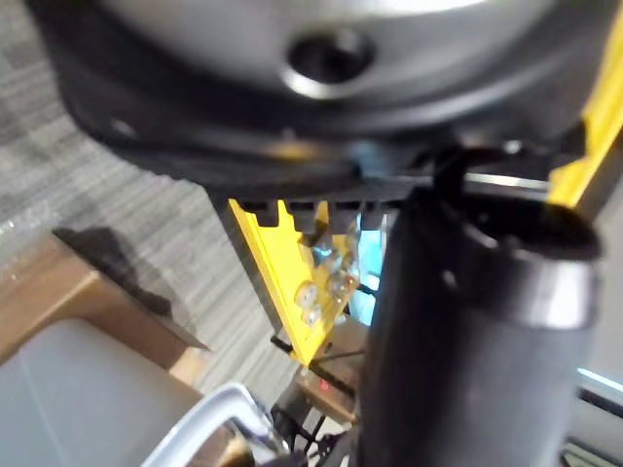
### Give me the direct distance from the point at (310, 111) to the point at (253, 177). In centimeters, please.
2.3 cm

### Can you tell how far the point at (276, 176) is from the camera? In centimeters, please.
6.5 cm

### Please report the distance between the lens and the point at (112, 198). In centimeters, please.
70.7 cm

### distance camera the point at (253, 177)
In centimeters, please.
6.6 cm

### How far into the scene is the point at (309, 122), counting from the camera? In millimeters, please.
50 mm

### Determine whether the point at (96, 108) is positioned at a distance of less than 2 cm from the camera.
no

